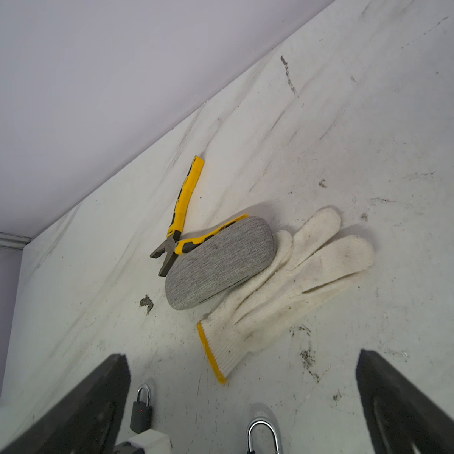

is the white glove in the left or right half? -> Right.
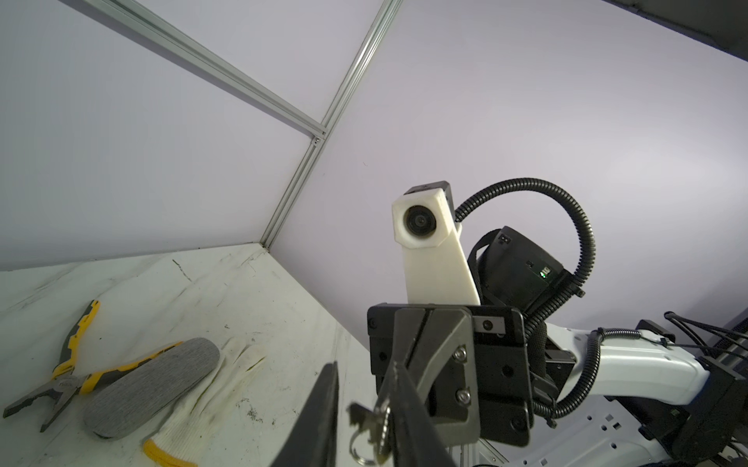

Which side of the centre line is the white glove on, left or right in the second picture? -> Left.
